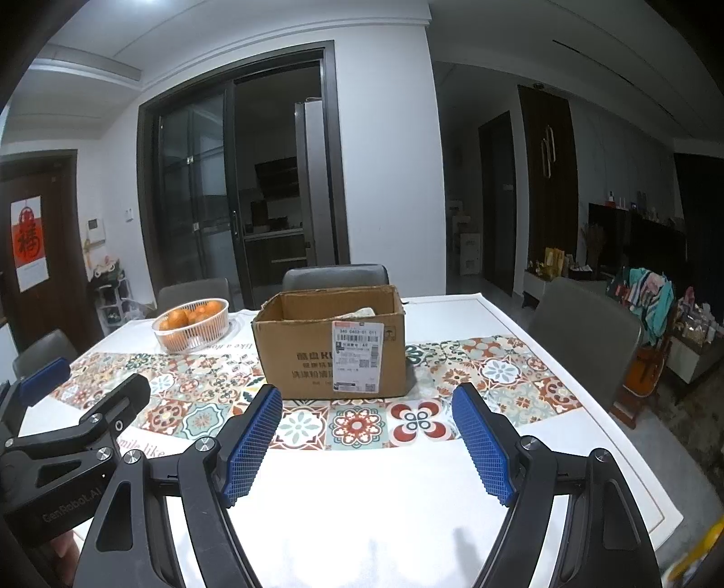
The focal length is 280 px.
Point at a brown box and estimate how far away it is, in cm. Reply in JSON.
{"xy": [292, 327], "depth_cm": 39.4}
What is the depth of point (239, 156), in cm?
313.1
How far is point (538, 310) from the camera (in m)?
0.64
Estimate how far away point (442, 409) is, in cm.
40.3
